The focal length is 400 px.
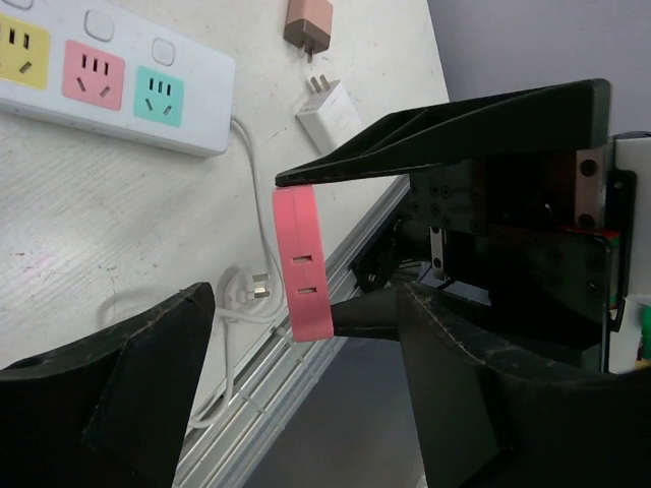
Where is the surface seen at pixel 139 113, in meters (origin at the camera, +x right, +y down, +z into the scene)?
(-0.121, -0.091, 0.269)

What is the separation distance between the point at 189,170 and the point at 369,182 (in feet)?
0.830

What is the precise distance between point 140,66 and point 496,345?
10.93 inches

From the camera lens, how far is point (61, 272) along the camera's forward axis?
0.273 meters

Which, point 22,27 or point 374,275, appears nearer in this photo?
point 22,27

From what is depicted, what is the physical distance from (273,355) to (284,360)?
2.1 cm

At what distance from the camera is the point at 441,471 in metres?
0.094

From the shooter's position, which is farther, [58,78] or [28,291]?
[28,291]

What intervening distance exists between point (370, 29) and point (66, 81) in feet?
1.191

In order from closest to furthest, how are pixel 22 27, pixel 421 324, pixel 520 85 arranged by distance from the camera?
1. pixel 421 324
2. pixel 22 27
3. pixel 520 85

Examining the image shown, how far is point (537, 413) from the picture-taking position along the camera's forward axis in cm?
5.3

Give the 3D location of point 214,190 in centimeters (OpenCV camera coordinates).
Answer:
(-9.1, -5.0, 35.2)

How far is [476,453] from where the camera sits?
7.4 cm

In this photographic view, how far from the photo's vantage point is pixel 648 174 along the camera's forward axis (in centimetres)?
13.4

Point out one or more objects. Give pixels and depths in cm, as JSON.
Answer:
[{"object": "white power strip", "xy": [111, 76], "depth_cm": 25.3}]

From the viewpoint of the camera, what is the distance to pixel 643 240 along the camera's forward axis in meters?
0.139

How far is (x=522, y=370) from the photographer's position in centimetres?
7.0

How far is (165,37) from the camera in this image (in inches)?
10.80
